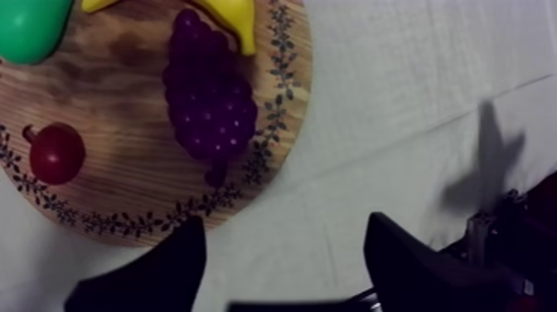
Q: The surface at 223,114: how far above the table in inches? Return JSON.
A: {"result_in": 2.1}
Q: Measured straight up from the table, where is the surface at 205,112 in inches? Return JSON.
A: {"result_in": 2.1}
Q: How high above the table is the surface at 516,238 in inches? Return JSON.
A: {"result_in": 2.7}
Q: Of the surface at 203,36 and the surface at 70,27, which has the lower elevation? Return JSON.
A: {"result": "surface at 70,27"}
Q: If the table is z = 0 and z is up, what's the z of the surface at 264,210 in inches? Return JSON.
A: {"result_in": 0.0}
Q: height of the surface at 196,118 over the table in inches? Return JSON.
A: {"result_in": 2.1}
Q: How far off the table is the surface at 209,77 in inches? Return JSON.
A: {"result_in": 1.9}
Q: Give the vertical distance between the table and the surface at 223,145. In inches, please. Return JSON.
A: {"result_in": 2.0}
